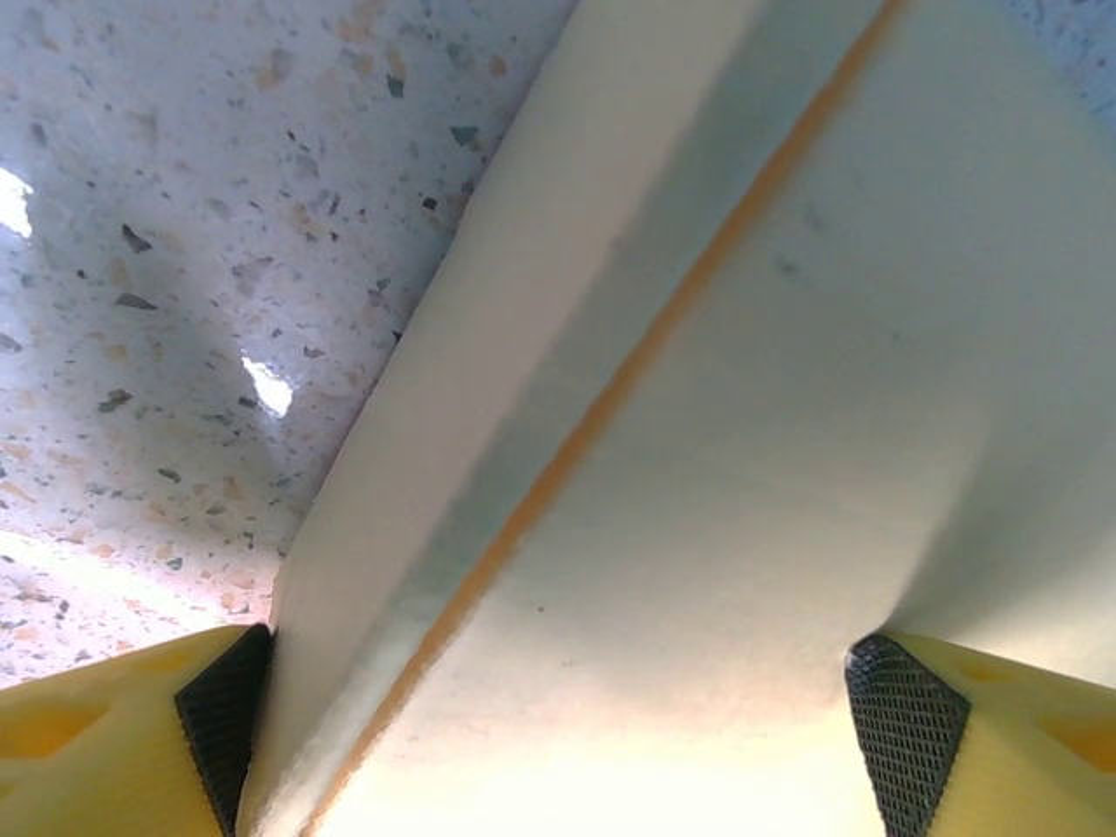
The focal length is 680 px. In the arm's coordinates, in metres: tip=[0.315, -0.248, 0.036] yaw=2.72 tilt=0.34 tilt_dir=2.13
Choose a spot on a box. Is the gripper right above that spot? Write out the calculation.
Box: at (733, 401)
Going straight down, the gripper lands at: (567, 666)
Gap right in the picture ≈ 0.016 m
Gap up in the picture ≈ 0.045 m
Picture right, in the arm's axes = (cos(yaw), sin(yaw)) = (cos(2.72), sin(2.72)) = (-0.912, 0.409)
Picture up, in the arm's axes = (-sin(yaw), cos(yaw)) = (-0.409, -0.912)
Move = gap right × picture right + gap up × picture up = 0.016 × (-0.912, 0.409) + 0.045 × (-0.409, -0.912) = (-0.033, -0.034) m
New position = tip + move = (0.315, -0.248) + (-0.033, -0.034) = (0.282, -0.282) m
Length of the move = √((-0.033)² + (-0.034)²) = 0.047 m
Lined up (within 0.02 m)? 0.047 ≥ 0.02, so no
